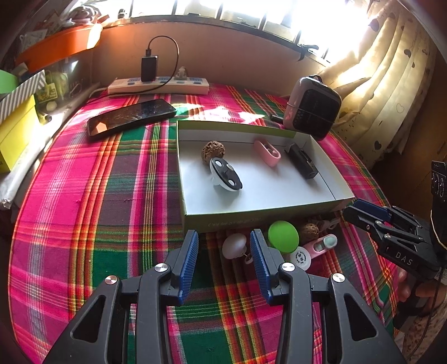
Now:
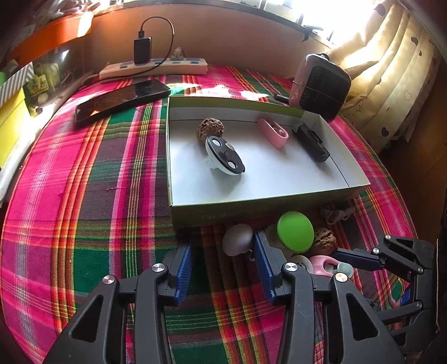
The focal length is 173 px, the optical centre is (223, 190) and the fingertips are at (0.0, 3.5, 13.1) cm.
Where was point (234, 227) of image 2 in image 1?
[231, 236]
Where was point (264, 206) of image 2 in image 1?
[259, 216]
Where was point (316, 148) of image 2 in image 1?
[306, 166]
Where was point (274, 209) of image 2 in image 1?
[266, 219]
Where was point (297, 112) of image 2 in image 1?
[289, 133]
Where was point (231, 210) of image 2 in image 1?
[231, 220]
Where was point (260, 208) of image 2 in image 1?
[255, 218]
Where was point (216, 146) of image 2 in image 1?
[218, 166]
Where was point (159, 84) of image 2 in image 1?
[165, 104]
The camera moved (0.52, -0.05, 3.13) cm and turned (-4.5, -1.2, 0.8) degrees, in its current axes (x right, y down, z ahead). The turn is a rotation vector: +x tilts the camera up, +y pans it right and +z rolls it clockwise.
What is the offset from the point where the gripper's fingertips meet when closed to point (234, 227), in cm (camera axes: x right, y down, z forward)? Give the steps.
Same point in image 1: (231, 236)
Lens distortion: small
With the camera's turn undone = (231, 236) rotated by (4.5, 1.2, -0.8) degrees = (235, 222)
Shift in y = 222 − 227 = -5 px, too small to triangulate
Depth ≈ 11.9 cm
Right of the camera = (x − centre x) × depth ÷ focal length = (234 − 223) × 11.9 ÷ 173 = 0.8 cm
Down from the camera = (y − centre y) × depth ÷ focal length = (227 − 190) × 11.9 ÷ 173 = 2.5 cm
From the fingertips = (right, down, depth) − fingertips = (0.8, 2.5, 11.9) − (0.0, 3.5, 13.1) = (0.8, -1.0, -1.2) cm
Is that point where the fingertips would close? maybe
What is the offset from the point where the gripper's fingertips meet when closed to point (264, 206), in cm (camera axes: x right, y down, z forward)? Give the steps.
Same point in image 1: (259, 216)
Lens distortion: small
With the camera's turn undone = (259, 216) rotated by (4.5, 1.2, -0.8) degrees = (263, 202)
Shift in y = 202 − 206 = -4 px, too small to triangulate
Depth ≈ 12.4 cm
Right of the camera ≈ 3.1 cm
Down from the camera ≈ 1.2 cm
From the fingertips = (right, down, depth) − fingertips = (3.1, 1.2, 12.4) − (0.0, 3.5, 13.1) = (3.1, -2.3, -0.7) cm
Is that point where the fingertips would close? no
